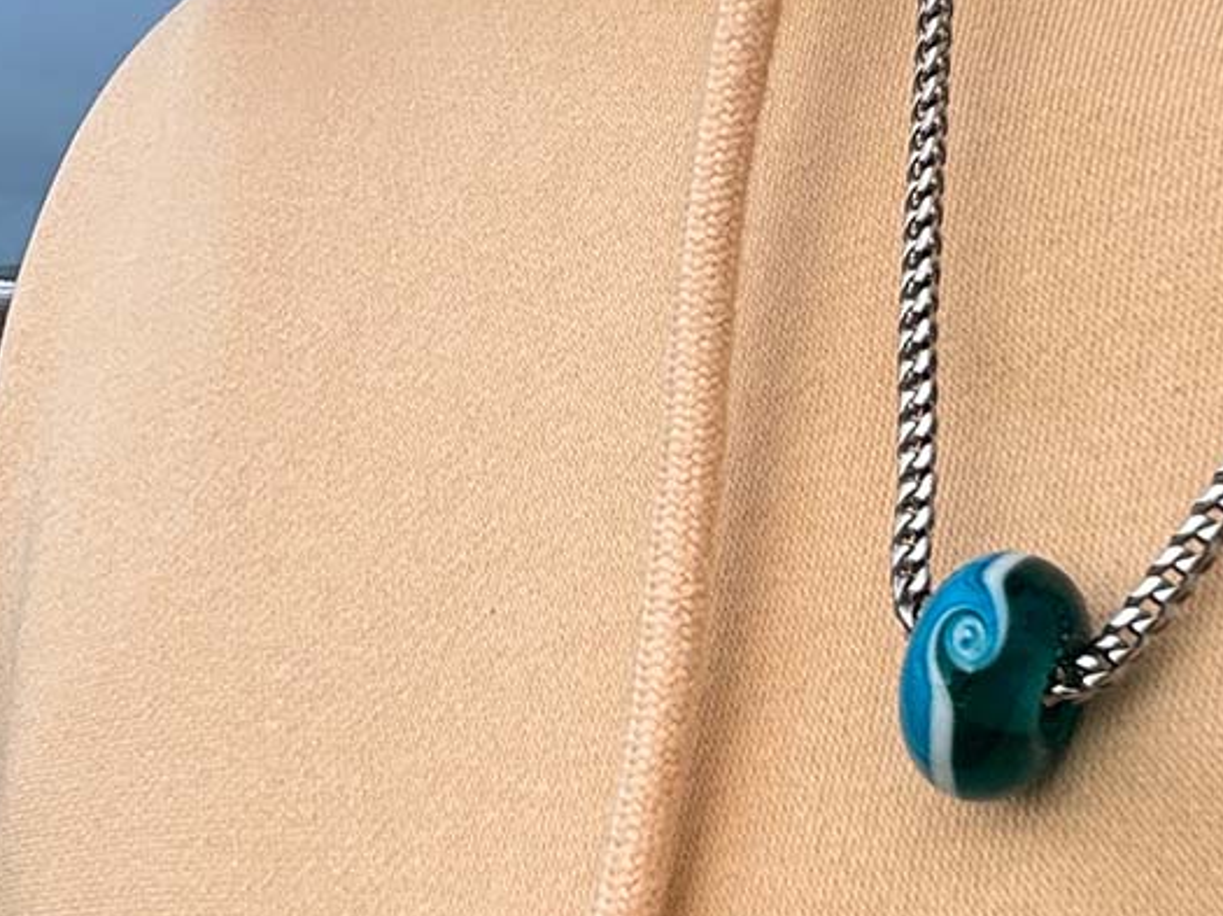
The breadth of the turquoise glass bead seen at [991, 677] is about 1 cm.
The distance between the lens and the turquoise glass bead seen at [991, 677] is 17 cm.
